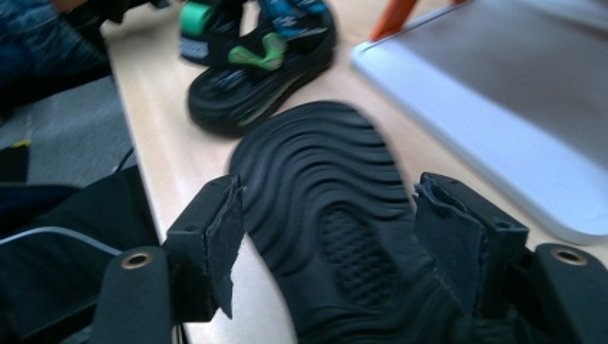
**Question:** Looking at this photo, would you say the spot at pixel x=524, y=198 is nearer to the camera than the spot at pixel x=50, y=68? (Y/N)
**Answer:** Y

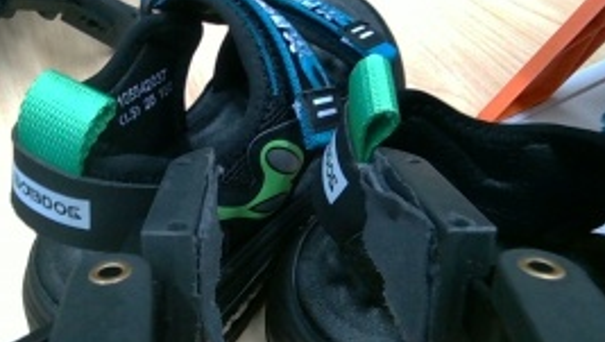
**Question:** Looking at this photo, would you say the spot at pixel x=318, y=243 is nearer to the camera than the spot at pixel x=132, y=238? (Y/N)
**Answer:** N

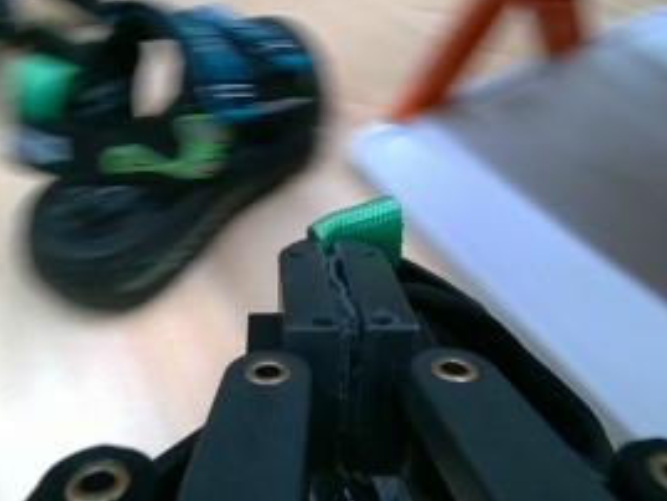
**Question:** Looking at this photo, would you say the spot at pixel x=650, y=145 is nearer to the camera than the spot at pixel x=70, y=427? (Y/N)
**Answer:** N

